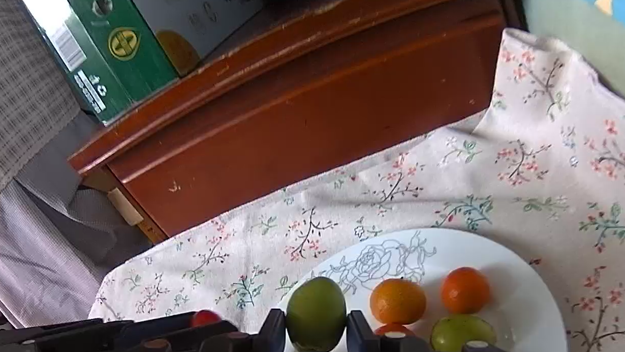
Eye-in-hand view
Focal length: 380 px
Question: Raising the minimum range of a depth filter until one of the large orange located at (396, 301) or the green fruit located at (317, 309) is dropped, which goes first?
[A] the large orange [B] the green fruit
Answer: B

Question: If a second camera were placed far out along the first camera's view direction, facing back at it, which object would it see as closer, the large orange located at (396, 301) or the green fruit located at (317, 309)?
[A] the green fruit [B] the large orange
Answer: B

